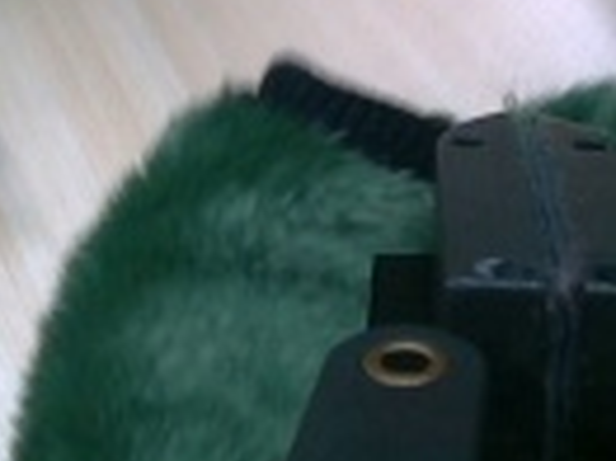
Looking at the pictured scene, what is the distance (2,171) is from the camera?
202mm

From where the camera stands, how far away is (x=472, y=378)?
6.7 centimetres

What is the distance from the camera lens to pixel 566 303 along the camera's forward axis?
0.074 meters

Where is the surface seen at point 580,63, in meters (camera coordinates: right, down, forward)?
(0.050, -0.030, 0.180)

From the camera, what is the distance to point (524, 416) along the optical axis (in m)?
0.076

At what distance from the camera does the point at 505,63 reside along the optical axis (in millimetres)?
184

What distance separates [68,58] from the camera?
211mm

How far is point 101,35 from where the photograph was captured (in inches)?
8.35

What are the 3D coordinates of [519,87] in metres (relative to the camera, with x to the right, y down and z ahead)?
(0.038, -0.026, 0.181)

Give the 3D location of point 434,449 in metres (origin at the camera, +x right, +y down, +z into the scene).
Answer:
(0.008, 0.013, 0.061)

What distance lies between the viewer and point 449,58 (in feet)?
0.614

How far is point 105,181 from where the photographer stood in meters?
0.195
